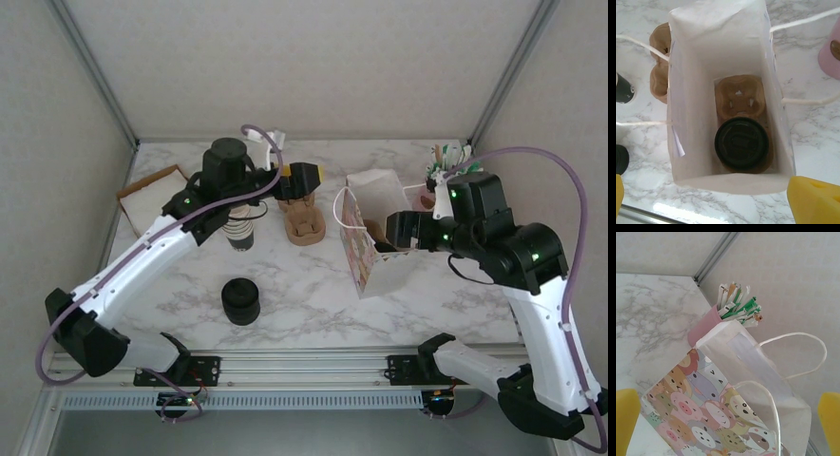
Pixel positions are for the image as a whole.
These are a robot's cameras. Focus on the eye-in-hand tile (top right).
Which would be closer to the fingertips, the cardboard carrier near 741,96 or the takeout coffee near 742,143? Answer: takeout coffee
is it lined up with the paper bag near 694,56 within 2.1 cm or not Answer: No.
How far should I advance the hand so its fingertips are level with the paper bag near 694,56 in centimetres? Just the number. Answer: 25.0
